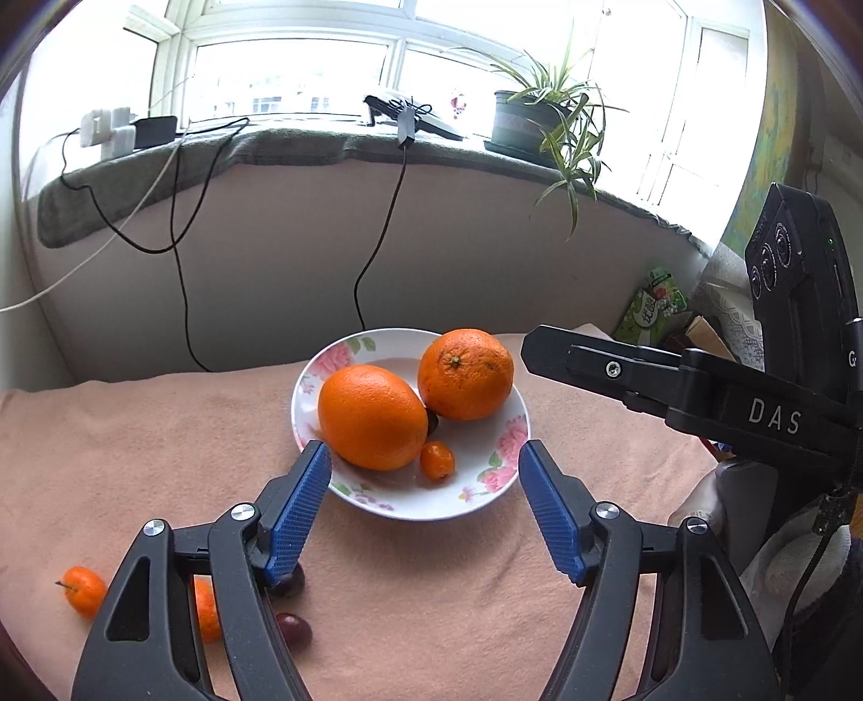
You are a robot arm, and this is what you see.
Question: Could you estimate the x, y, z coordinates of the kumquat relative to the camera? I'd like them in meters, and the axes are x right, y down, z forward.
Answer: 0.008, 0.069, 0.216

